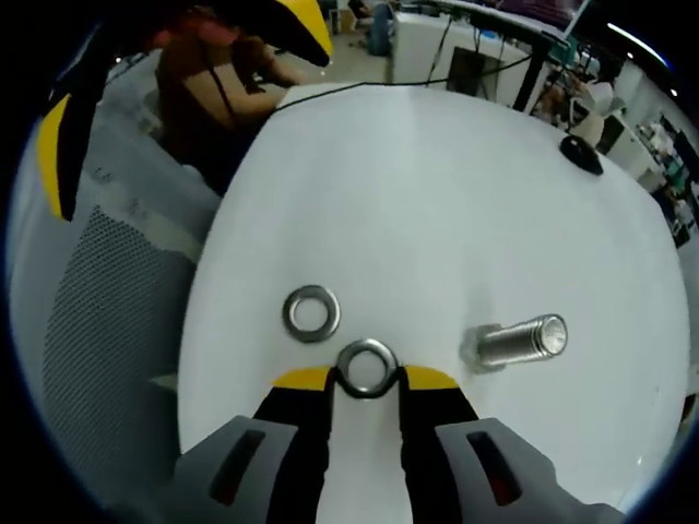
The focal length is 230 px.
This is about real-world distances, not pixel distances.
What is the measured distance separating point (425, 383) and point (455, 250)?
0.322 ft

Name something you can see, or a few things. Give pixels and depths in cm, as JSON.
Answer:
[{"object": "held washer", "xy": [367, 367], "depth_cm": 12.4}, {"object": "bolt", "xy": [513, 341], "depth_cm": 8.2}, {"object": "white worktop", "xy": [437, 195], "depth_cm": 17.1}, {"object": "loose washer", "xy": [311, 312], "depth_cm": 13.8}]

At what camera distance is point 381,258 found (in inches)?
5.94

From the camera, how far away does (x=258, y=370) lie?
0.406ft

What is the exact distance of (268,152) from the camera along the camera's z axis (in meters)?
0.20

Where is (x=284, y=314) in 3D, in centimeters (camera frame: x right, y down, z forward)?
(-4.5, 3.0, 13.6)

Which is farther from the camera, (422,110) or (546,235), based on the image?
(422,110)

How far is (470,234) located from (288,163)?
0.550 feet

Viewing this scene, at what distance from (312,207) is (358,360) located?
0.11 metres

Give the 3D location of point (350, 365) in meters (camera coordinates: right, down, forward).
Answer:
(-0.004, 0.056, 0.125)

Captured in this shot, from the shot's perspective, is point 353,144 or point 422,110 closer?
point 353,144

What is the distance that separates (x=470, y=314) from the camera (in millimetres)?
133

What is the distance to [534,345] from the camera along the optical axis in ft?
0.22

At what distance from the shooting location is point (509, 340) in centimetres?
8.6

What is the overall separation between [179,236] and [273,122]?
17.2 cm

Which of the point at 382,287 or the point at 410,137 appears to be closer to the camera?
the point at 382,287

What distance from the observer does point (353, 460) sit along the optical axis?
0.10 m

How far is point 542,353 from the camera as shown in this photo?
0.06m
